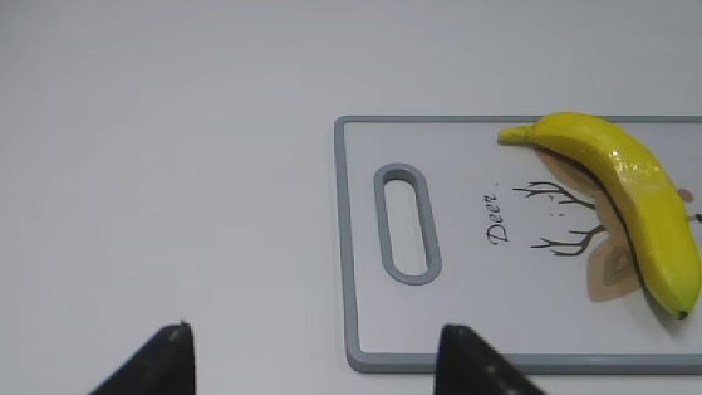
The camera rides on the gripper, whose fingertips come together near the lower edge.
the banana side relative to gripper (left/right): right
the banana offset from the gripper tips along pointing direction: 0.289 meters
